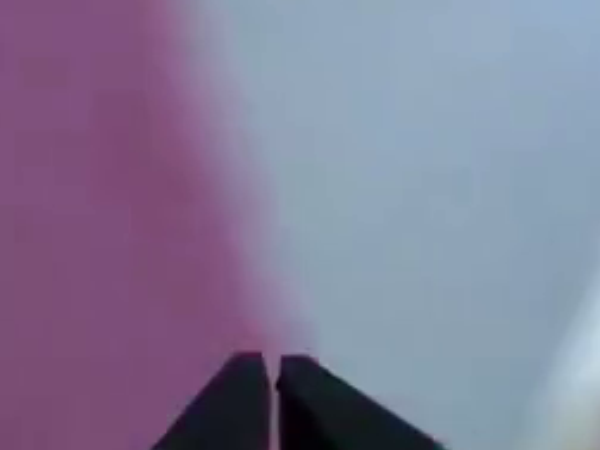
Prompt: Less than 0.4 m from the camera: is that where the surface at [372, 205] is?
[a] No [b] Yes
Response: [b]

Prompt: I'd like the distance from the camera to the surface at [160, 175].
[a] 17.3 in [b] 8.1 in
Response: [b]

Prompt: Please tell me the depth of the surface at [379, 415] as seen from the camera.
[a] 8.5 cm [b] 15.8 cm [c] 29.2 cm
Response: [a]

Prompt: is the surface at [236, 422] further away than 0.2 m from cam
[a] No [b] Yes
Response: [a]

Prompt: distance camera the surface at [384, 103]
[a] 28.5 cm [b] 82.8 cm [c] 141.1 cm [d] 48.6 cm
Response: [a]

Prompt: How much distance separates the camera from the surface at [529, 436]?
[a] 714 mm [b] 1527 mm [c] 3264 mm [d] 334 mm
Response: [d]

